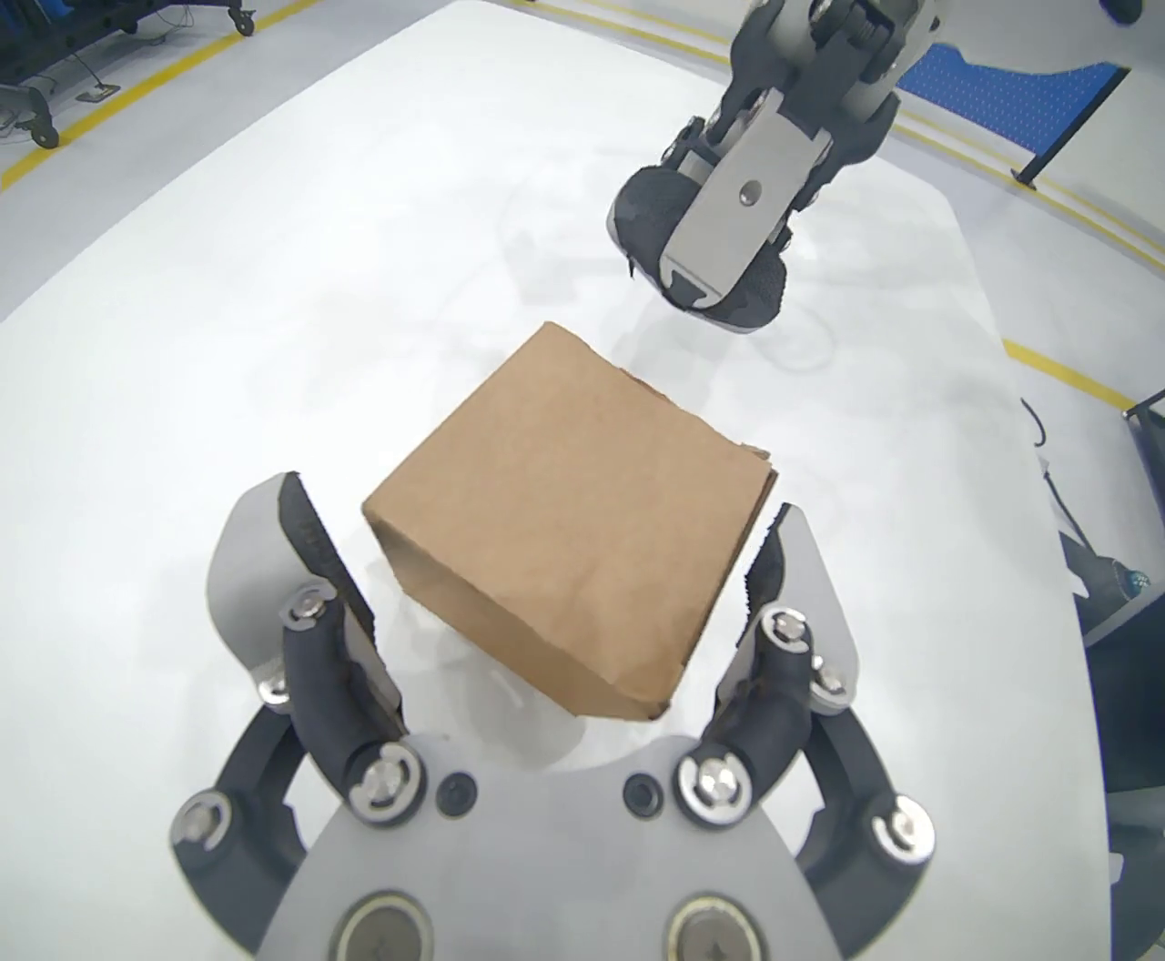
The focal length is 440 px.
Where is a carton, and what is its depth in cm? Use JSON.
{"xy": [565, 526], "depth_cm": 10.2}
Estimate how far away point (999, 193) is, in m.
2.036
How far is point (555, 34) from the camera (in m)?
0.444
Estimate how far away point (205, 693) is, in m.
0.139
